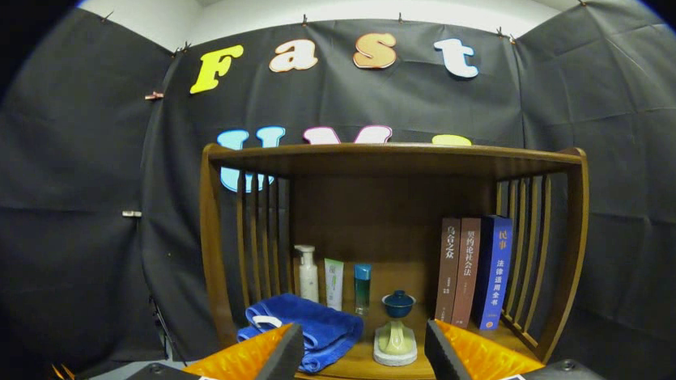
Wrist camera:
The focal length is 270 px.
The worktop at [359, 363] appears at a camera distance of 343 mm.
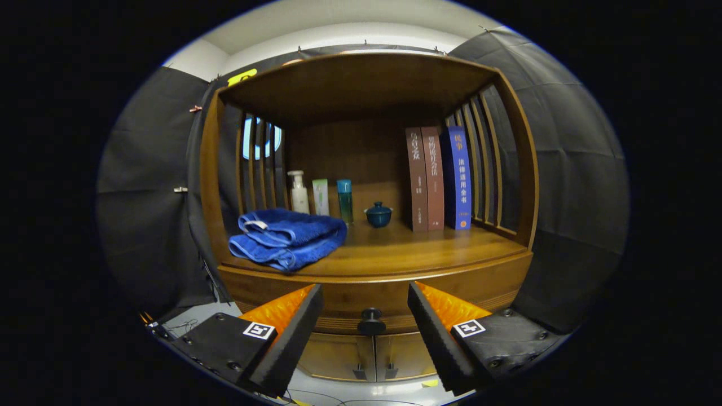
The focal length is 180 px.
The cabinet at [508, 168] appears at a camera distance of 633 mm.
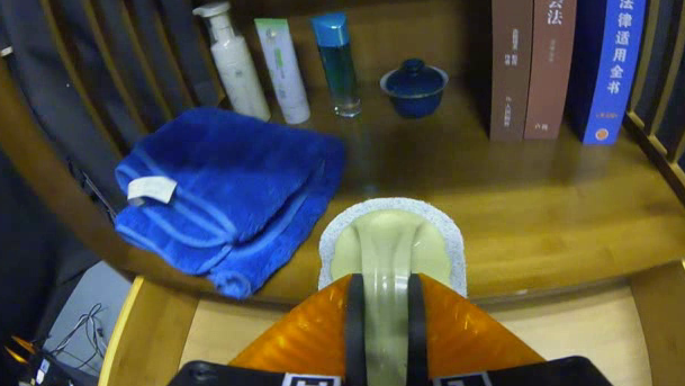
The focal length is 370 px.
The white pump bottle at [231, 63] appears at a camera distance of 405 mm.
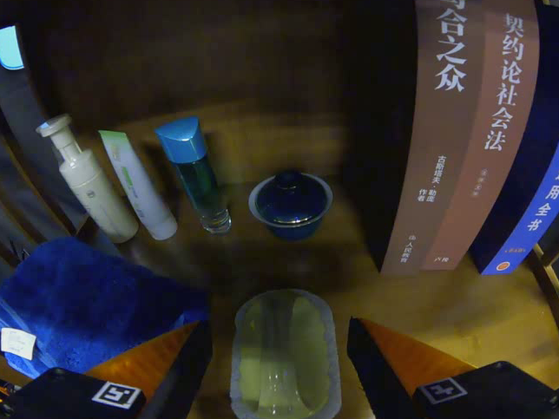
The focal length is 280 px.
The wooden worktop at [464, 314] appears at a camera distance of 179 mm.
